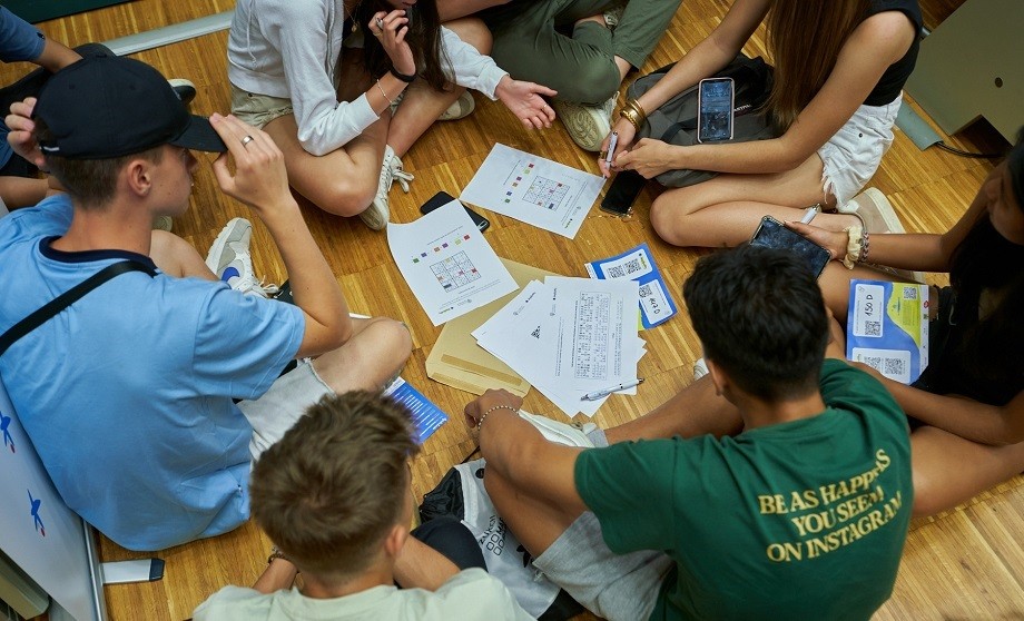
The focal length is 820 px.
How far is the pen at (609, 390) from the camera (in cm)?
224.2
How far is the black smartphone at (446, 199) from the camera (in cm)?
262.1
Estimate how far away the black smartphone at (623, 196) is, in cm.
264.6
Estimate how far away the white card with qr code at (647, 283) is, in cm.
248.4
